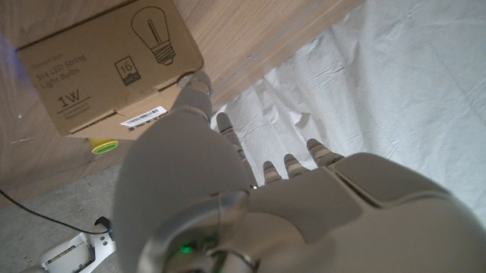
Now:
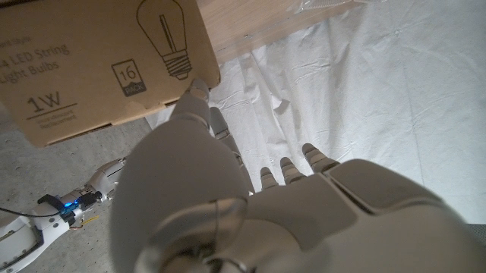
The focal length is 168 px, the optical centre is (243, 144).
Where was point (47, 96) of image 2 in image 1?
[71, 94]
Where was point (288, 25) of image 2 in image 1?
[288, 39]
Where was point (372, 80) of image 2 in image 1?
[396, 68]
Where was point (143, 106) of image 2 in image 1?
[139, 92]
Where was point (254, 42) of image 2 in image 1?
[262, 65]
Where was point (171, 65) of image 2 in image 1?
[159, 54]
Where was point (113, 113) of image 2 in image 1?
[116, 101]
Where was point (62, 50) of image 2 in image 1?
[82, 58]
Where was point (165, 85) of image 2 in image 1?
[155, 72]
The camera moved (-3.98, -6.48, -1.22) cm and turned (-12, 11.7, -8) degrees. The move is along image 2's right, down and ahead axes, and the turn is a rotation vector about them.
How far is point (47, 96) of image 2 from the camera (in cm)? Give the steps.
Same point in image 1: (71, 94)
Lens distortion: small
With the camera's turn undone = (71, 94) rotated by (12, -11.7, 8) degrees = (-36, -11)
Parallax in y = -11 - 96 = -107 px
Pixels from centre = -11 - 144 = -155 px
Depth = (focal length * move down - pixels from centre * move ahead) / parallax = (168 * (-6.48) - (-155) * (-1.22)) / (-107) = (-1088.64 - 189.1) / (-107) = -1277.74 / (-107) = 11.9 cm
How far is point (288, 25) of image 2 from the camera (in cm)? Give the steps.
Same point in image 1: (288, 39)
Lens distortion: small, but non-square pixels can throw off triangulation
Depth by eye ≈ 44.3 cm
